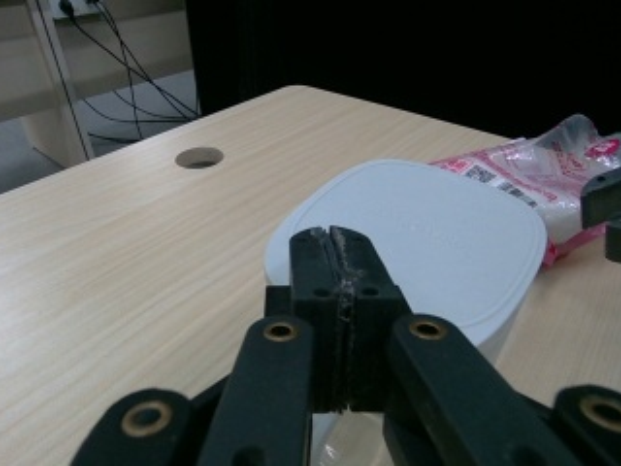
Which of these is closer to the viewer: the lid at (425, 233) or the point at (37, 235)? The closer one is the lid at (425, 233).
